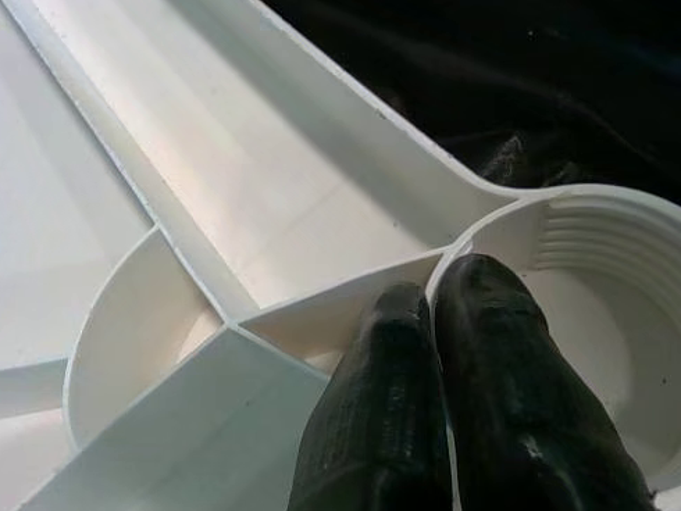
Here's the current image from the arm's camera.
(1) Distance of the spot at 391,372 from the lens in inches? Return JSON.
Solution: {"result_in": 2.6}
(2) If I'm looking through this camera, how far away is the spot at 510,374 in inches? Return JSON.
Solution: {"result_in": 2.5}
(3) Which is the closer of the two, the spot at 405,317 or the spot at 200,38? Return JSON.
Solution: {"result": "spot at 405,317"}
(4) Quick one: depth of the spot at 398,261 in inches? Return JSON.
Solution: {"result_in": 3.9}
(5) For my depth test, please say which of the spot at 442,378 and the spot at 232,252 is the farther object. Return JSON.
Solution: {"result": "spot at 232,252"}
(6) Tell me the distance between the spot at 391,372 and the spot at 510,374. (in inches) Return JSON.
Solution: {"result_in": 0.5}
